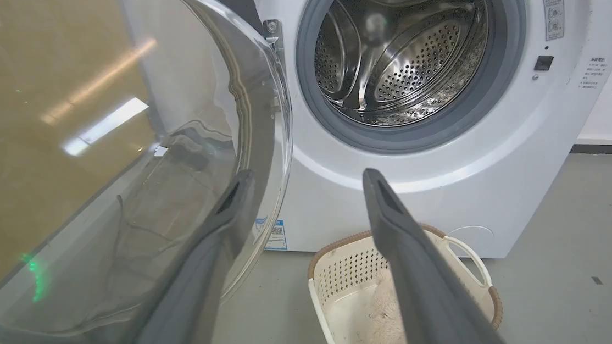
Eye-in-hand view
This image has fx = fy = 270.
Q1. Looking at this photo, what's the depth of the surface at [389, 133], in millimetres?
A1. Roughly 505 mm.

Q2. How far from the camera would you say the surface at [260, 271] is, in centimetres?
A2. 68.4 cm.

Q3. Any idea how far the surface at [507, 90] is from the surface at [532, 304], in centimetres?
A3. That's roughly 48.2 cm.

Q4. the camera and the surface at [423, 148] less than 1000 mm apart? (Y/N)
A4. Y

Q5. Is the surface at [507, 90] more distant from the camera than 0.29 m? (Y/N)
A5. Y

